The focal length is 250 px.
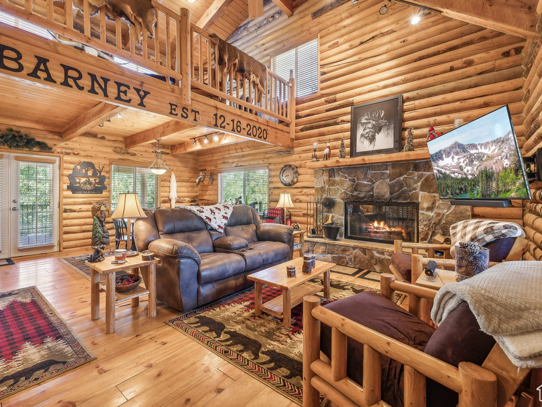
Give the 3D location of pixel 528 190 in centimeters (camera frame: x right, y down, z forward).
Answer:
(182, -9, 189)

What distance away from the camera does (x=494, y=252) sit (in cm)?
238

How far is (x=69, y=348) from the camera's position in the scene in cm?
191

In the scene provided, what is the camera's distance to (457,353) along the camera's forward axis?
836 mm

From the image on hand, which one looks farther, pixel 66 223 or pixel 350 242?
pixel 66 223

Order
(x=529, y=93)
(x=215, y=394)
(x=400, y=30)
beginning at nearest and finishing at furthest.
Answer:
1. (x=215, y=394)
2. (x=529, y=93)
3. (x=400, y=30)

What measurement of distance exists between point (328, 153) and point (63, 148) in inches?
222

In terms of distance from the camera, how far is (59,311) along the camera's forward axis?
8.26ft

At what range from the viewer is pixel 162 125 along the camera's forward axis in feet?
16.8

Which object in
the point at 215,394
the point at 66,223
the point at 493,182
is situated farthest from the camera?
the point at 66,223

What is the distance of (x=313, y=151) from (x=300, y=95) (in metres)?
1.52

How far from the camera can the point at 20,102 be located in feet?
12.9

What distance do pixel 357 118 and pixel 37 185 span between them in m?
6.55

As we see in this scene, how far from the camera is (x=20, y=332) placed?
82.5 inches

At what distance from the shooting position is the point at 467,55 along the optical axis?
150 inches

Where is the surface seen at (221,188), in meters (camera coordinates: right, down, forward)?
(-1.51, -0.46, 7.43)

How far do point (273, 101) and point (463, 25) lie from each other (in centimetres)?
302

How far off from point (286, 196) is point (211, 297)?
268cm

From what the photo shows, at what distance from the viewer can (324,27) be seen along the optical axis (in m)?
5.27

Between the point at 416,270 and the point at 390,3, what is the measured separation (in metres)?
4.56

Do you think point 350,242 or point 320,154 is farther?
point 320,154

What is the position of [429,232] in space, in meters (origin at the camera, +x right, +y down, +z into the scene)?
(2.38, 0.43, 3.95)

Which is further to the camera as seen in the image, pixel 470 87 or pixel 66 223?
pixel 66 223
